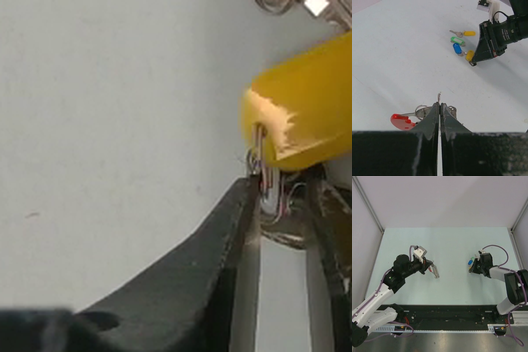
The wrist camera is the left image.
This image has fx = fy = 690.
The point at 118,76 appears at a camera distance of 17.7cm.
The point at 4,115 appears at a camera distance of 20.2cm.
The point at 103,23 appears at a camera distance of 17.4cm.
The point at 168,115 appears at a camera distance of 17.2cm.
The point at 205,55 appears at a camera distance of 16.1cm.
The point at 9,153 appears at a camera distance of 20.6cm.
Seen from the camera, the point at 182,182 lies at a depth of 17.6cm.
